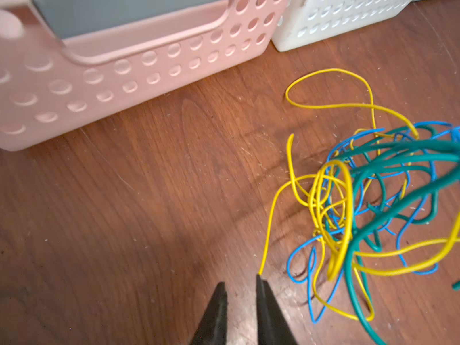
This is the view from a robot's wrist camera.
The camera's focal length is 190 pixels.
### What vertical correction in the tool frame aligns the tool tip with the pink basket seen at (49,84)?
8.4 cm up

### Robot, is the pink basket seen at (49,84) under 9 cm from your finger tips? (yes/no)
No

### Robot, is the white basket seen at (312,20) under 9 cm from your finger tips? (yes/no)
No

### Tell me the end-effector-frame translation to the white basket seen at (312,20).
5.6 cm to the right, then 12.4 cm up, then 13.3 cm forward

